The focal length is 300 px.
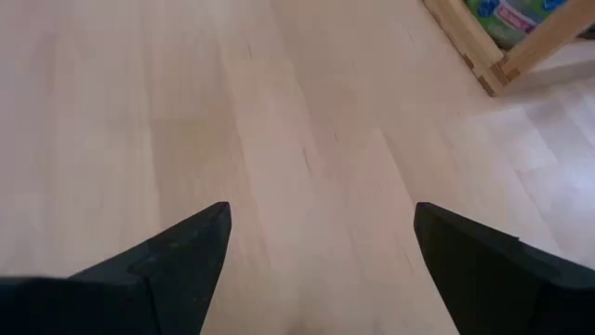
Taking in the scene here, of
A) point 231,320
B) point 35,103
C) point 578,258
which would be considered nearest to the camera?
point 231,320

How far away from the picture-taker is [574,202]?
0.22m

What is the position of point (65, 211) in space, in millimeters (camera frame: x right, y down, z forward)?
(-110, 21, 143)

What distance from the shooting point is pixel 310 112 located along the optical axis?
200mm

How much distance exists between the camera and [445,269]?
0.09 meters

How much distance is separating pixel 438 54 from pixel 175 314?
274 mm

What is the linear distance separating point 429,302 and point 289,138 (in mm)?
122

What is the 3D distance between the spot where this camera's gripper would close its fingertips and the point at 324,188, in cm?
7.0

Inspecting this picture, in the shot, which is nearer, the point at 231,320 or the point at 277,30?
the point at 231,320

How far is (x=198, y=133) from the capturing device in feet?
0.58

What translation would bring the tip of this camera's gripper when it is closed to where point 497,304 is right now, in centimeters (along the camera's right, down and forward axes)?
(3.7, 1.4, -3.8)

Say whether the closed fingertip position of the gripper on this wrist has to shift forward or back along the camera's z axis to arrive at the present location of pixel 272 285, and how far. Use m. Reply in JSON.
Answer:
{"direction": "forward", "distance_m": 0.041}

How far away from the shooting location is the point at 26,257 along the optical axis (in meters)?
0.13

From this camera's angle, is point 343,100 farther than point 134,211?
Yes

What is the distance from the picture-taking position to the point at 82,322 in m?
0.04

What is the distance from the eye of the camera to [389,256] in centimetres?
17.0

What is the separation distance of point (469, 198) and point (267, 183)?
0.443ft

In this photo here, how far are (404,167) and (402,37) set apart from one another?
0.12 meters

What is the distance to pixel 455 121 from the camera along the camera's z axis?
0.23m

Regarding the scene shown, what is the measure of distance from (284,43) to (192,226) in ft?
0.58

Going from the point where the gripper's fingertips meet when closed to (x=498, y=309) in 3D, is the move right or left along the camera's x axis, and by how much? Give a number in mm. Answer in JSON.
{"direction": "right", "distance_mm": 37}

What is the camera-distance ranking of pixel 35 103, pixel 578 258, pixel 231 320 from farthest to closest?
1. pixel 578 258
2. pixel 35 103
3. pixel 231 320

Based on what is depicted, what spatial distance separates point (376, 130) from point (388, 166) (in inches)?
1.05

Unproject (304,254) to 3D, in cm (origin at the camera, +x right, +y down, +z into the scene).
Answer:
(0.4, 4.5, 16.0)

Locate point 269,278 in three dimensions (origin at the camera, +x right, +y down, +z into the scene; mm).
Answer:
(-14, 55, 151)

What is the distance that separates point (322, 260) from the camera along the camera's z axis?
160 millimetres

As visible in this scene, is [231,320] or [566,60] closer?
[231,320]
